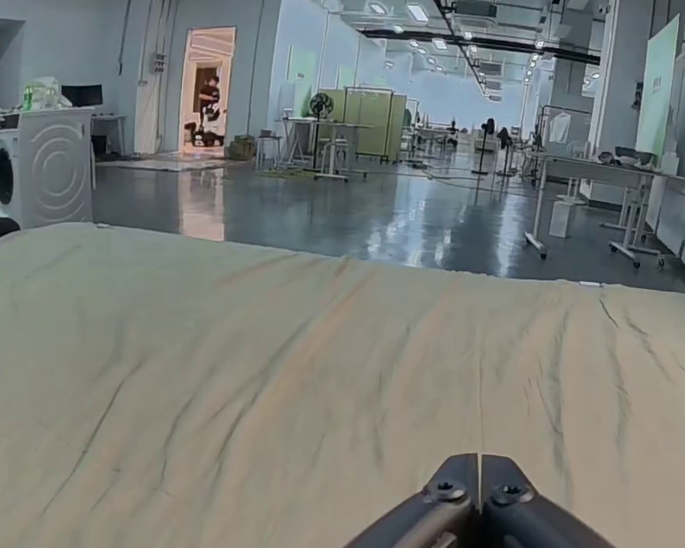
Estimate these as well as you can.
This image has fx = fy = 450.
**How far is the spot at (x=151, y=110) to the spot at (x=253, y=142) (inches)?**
My estimate is 82.2 inches.

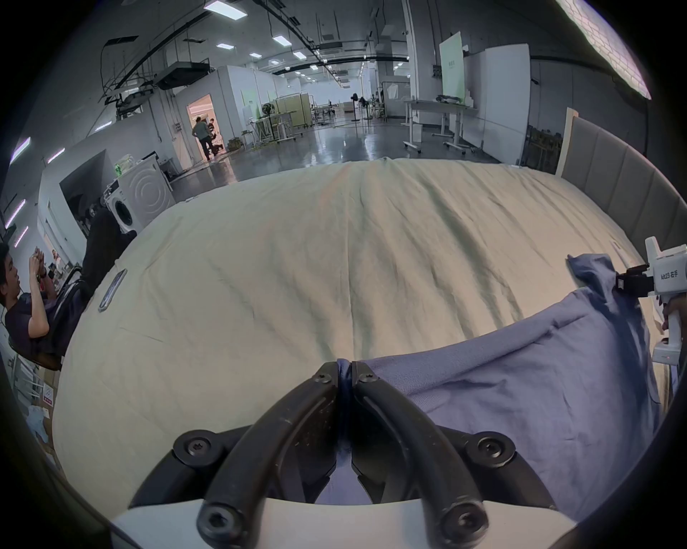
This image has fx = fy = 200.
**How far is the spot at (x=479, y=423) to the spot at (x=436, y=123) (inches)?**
My estimate is 223.1 inches.

